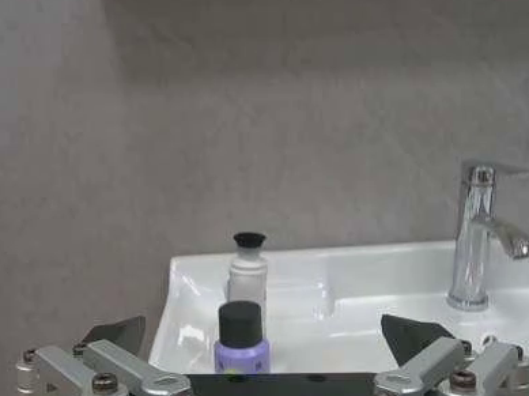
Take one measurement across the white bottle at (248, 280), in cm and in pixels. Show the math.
Physical size ≈ 3.6 cm
Opposite edges: (229, 280), (266, 281)
Size in pixels = √((266 - 229)² + (281 - 280)²) = 37 px
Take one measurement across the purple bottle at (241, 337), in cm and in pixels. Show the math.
Physical size ≈ 3.4 cm
Opposite edges: (219, 337), (263, 337)
Size in pixels = 263 - 219 = 44 px
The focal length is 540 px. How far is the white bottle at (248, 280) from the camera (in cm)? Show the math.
Distance from the camera = focal length × physical size / size in pixels = 540 × 3.6 / 37 = 52.5 cm
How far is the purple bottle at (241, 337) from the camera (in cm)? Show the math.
Distance from the camera = focal length × physical size / size in pixels = 540 × 3.4 / 44 = 41.7 cm
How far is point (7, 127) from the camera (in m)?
0.71
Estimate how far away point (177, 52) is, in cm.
69.7
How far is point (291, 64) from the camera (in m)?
0.70
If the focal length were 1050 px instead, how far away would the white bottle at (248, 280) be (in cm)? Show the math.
Distance from the camera = focal length × physical size / size in pixels = 1050 × 3.6 / 37 = 102.2 cm
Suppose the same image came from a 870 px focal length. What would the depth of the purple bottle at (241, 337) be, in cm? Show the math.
Distance from the camera = focal length × physical size / size in pixels = 870 × 3.4 / 44 = 67.2 cm
